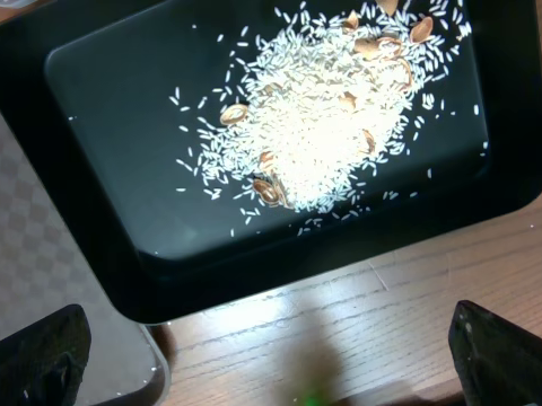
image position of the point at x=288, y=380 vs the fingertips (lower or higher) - lower
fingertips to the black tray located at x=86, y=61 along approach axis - 163 millimetres
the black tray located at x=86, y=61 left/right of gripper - left
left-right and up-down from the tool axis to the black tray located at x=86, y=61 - left 107 millimetres; up 57 millimetres
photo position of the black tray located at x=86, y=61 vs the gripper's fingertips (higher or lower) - higher
